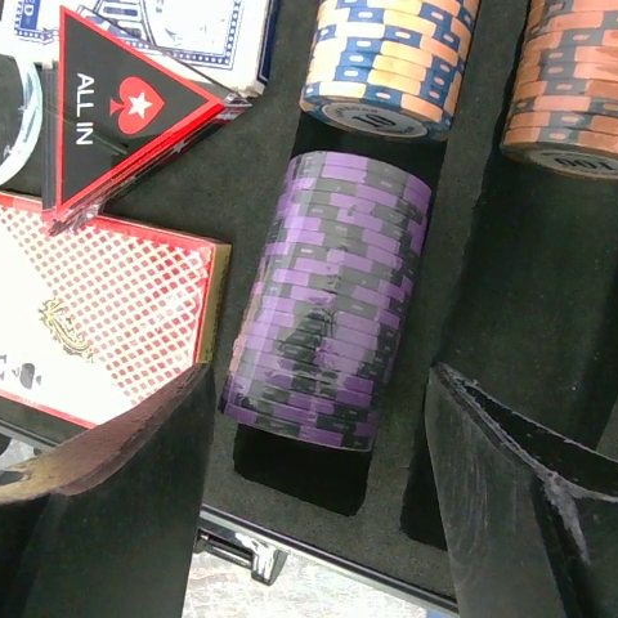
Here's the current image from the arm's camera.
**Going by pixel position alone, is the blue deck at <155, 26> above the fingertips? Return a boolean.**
True

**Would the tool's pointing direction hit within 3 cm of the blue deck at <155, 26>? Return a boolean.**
False

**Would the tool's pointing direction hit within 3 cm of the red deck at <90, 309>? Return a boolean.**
False

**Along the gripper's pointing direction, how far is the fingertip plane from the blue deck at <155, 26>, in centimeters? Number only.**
7.7

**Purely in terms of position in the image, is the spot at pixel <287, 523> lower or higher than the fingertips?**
Lower

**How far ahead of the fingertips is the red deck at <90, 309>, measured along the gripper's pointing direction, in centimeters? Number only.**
2.4

